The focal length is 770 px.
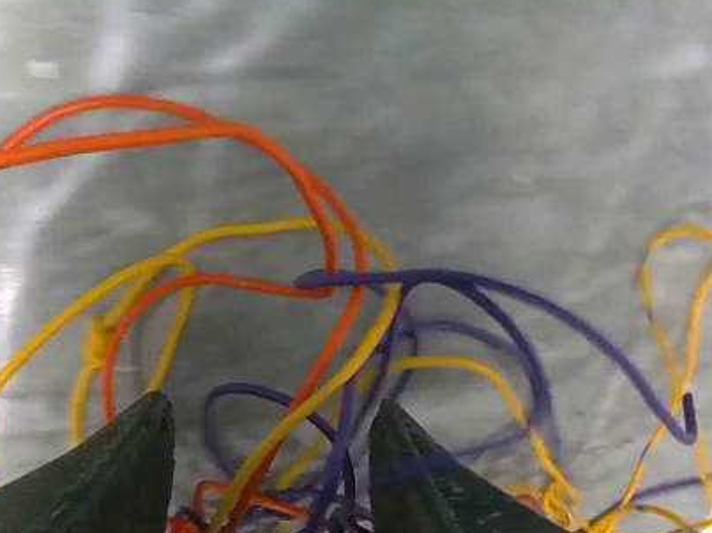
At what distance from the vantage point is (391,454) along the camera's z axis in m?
0.11

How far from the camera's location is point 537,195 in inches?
6.14

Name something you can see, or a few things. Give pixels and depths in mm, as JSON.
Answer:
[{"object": "marbled grey worktop", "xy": [615, 69], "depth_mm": 150}]

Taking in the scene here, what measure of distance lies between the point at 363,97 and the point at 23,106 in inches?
2.29

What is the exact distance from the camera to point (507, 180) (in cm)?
15.3

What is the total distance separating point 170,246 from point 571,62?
82 mm

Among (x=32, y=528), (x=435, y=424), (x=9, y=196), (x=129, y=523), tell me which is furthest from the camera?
(x=435, y=424)

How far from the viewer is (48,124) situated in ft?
0.42

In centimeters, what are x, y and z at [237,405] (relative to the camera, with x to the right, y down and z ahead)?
(-2.5, 2.9, 15.6)

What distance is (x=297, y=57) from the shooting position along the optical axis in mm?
134

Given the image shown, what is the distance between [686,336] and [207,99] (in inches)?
4.74

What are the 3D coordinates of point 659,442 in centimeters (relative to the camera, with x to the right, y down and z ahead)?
(7.5, 4.4, 19.1)

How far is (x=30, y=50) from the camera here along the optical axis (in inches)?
4.80

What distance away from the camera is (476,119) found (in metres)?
0.15

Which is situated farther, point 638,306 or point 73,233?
point 638,306

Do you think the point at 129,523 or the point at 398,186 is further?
the point at 398,186

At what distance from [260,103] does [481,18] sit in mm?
42

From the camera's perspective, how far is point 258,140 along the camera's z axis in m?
0.14
